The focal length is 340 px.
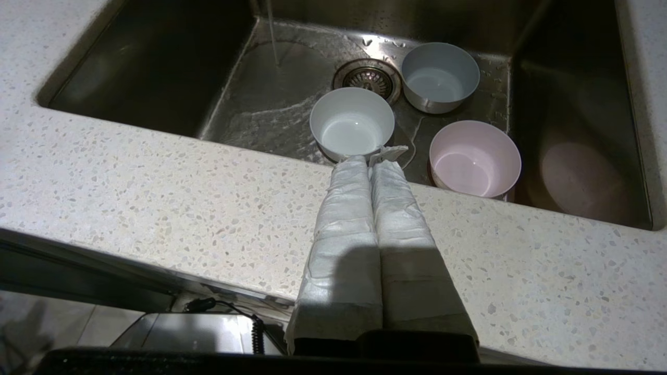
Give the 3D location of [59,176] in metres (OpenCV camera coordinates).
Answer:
(-0.201, -0.008, 0.242)

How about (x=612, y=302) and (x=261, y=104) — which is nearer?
(x=612, y=302)

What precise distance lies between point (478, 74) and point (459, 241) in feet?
1.34

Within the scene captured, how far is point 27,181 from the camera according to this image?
24.1cm

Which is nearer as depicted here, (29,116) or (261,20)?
(29,116)

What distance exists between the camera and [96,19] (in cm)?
33.4

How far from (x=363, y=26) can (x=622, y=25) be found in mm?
390

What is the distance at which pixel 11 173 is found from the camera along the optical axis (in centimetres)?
24.4

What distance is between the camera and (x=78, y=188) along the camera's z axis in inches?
9.34

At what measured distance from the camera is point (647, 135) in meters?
0.26

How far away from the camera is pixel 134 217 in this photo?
22.8cm

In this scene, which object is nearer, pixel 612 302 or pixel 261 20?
pixel 612 302

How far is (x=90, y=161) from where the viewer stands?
0.25 metres

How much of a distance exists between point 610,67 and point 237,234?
38.5cm

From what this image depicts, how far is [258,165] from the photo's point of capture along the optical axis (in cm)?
23.9

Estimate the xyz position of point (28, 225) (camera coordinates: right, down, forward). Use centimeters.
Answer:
(-21.1, 2.6, 22.7)

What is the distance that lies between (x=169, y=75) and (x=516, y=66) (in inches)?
22.01

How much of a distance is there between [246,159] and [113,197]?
97mm

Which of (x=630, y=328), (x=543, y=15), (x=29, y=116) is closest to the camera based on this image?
(x=630, y=328)

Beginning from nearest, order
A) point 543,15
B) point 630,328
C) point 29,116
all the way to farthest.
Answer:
1. point 630,328
2. point 29,116
3. point 543,15

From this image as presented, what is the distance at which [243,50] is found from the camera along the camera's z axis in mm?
614

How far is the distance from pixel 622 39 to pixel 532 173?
180 millimetres

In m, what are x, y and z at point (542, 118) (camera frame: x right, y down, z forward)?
(0.283, -0.095, 0.450)
